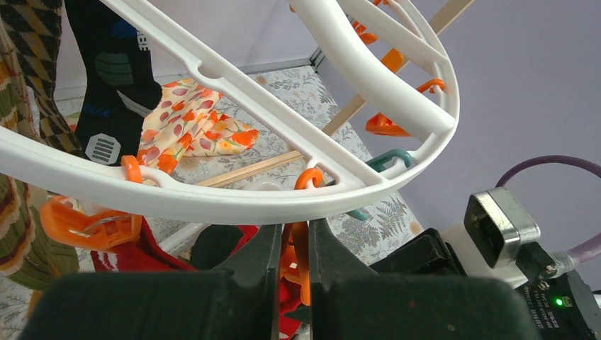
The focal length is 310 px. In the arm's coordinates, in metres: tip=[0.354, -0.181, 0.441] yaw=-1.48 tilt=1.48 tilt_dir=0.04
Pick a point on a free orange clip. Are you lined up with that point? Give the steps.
Free orange clip: at (393, 130)
Spot straight below the gripper: (297, 211)
Gap right in the image: about 0.061 m
Gap up in the image: about 0.066 m
Image right, in the arm's axes = (cos(yaw), sin(yaw)) = (cos(-1.48), sin(-1.48)) = (0.091, -0.996)
Image up, in the arm's axes = (-sin(yaw), cos(yaw)) = (0.996, 0.091)
Move = gap right * image right + gap up * image up = 0.061 * (0.091, -0.996) + 0.066 * (0.996, 0.091) = (0.071, -0.055) m
Target = tip + move = (0.354, -0.181) + (0.071, -0.055) = (0.425, -0.236) m
Distance to move = sqrt(0.071^2 + (-0.055)^2) = 0.090 m
Lined up (within 0.02 m)? 0.090 >= 0.02, so no
